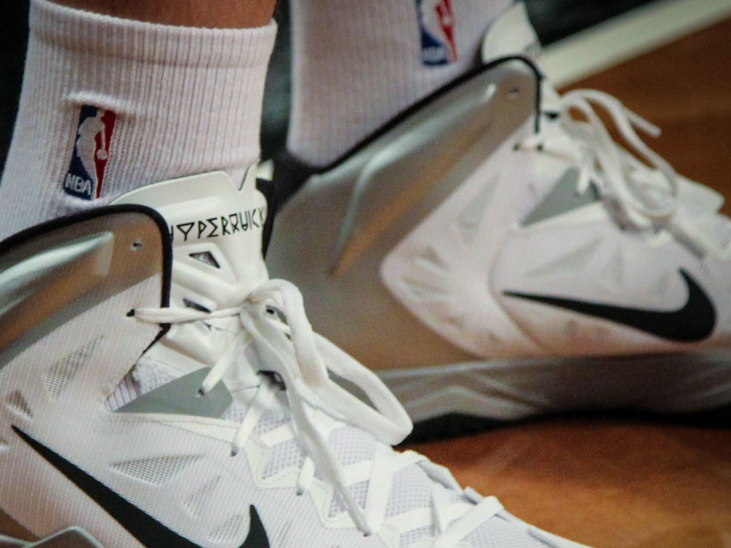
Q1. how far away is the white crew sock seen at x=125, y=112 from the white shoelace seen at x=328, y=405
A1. 147 mm

